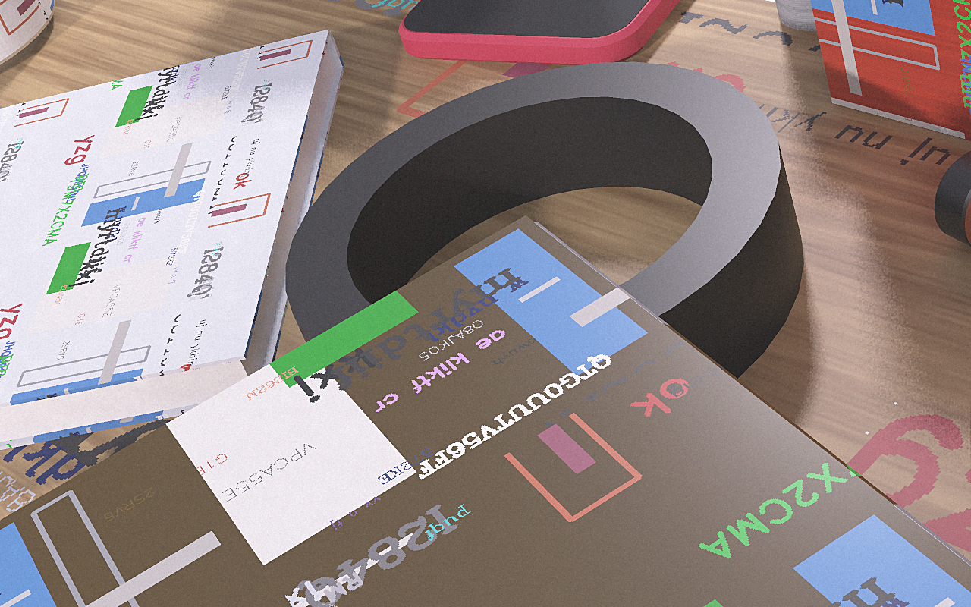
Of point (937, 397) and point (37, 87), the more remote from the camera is point (37, 87).
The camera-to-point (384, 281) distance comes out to 38.5cm.
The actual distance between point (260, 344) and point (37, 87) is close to 18.1cm.
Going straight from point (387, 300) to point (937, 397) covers 10.2cm.
